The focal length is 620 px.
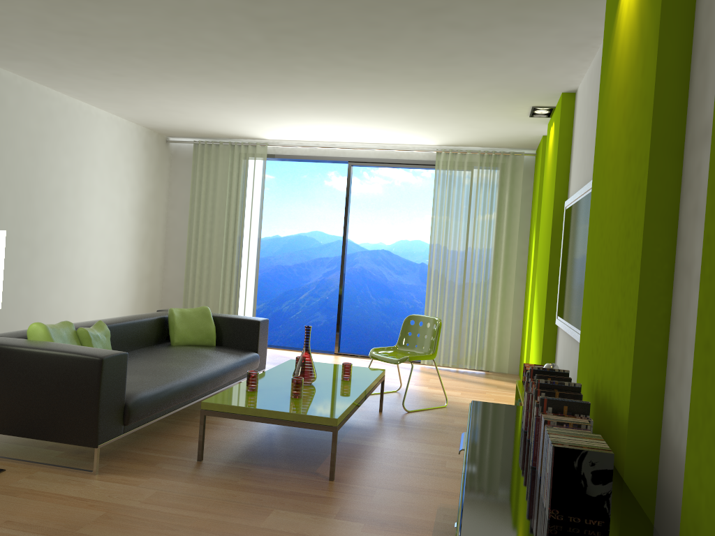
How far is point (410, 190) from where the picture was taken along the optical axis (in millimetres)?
13774

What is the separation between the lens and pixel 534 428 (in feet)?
6.74

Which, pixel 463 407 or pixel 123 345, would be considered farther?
pixel 463 407

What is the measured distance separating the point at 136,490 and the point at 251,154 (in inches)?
213

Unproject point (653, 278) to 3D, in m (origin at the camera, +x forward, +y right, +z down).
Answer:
(1.99, 0.95, 0.03)

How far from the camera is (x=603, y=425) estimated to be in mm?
2374

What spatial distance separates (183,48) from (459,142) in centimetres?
356

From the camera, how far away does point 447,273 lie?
289 inches

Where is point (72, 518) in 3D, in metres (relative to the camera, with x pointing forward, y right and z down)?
(2.72, -1.25, 1.10)

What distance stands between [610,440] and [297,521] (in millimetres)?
1453

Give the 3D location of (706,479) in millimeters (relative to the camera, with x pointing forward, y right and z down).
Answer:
(1305, 737, 447)

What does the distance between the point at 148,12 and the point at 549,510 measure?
11.6 ft

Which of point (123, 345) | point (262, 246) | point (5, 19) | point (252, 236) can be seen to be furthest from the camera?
point (262, 246)

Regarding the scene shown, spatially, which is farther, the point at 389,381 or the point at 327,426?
the point at 389,381

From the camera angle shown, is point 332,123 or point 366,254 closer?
point 332,123

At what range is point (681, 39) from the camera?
1.97 metres

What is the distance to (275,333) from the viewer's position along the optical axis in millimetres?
13781

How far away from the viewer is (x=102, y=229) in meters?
6.85

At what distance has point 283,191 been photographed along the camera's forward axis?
1372cm

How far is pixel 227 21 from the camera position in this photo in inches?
151

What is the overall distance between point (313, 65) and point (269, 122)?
223 cm

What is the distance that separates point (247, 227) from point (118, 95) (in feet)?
7.78

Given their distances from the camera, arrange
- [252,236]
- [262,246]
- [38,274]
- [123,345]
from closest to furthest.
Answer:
[123,345], [38,274], [252,236], [262,246]
